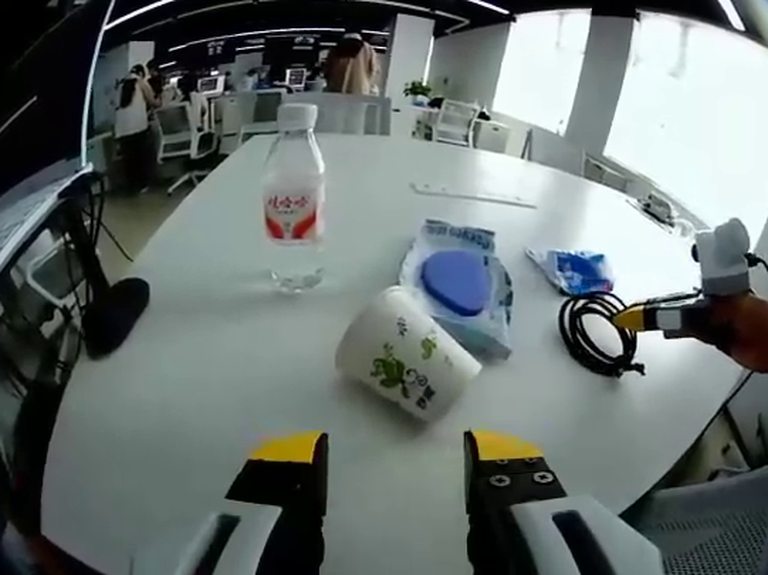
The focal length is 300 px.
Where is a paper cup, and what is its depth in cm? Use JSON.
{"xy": [392, 348], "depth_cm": 17.9}
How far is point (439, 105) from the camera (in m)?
2.88
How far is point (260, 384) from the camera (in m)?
0.20
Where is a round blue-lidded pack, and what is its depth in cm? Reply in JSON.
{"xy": [454, 276], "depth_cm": 31.7}
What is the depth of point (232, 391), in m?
0.19
